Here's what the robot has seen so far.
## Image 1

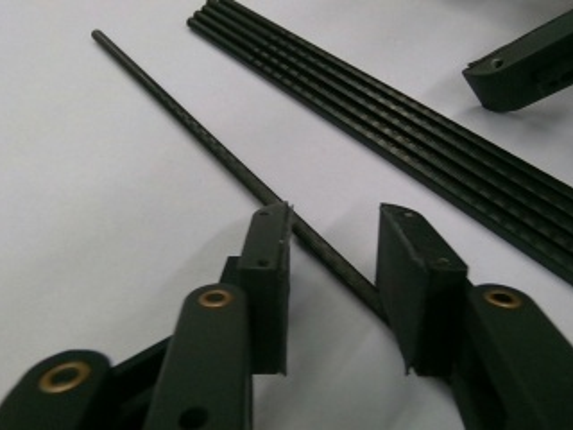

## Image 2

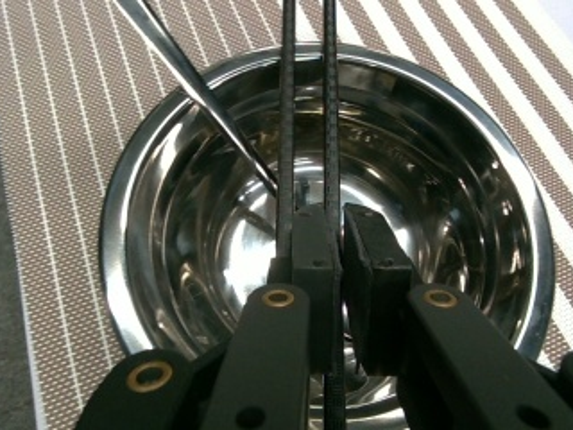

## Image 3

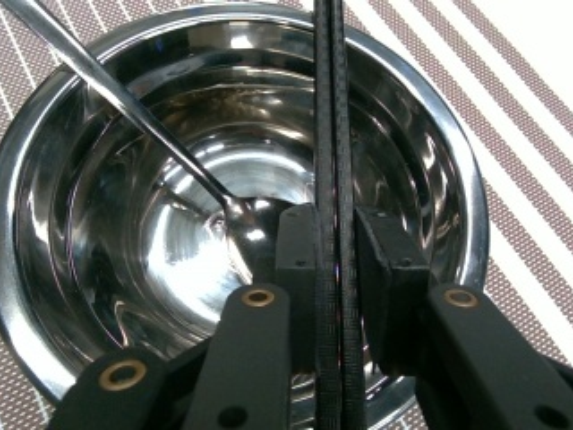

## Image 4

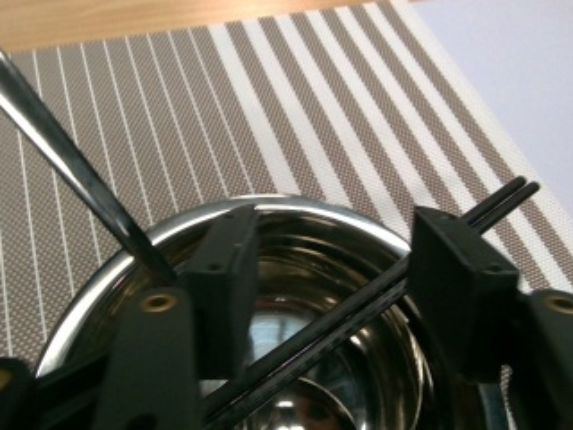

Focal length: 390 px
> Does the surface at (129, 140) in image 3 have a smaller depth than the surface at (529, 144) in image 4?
yes
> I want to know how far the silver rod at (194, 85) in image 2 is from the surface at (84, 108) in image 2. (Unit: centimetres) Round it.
9 cm
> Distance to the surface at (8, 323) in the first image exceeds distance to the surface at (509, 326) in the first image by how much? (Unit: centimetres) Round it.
4 cm
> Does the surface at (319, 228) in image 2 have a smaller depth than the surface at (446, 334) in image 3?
no
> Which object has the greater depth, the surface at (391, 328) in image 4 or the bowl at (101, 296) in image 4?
the surface at (391, 328) in image 4
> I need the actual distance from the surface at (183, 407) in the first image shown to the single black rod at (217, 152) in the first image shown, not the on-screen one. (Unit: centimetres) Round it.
9 cm
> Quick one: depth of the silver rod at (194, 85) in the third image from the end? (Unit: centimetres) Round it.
13 cm
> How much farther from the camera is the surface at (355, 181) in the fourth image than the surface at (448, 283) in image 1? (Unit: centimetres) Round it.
14 cm
